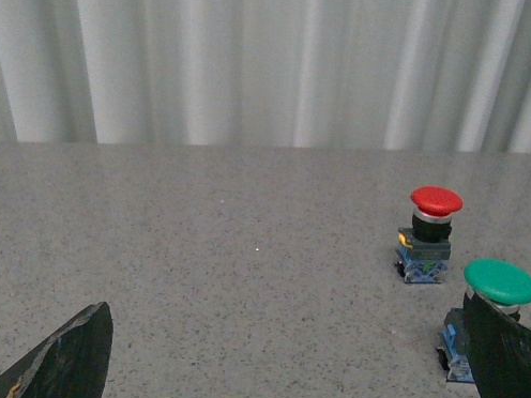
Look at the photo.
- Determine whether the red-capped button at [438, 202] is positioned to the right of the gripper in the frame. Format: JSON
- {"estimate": true}
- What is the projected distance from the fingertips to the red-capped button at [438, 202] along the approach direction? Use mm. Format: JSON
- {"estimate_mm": 214}
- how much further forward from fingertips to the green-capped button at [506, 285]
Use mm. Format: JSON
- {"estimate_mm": 111}
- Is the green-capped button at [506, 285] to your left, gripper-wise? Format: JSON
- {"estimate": false}
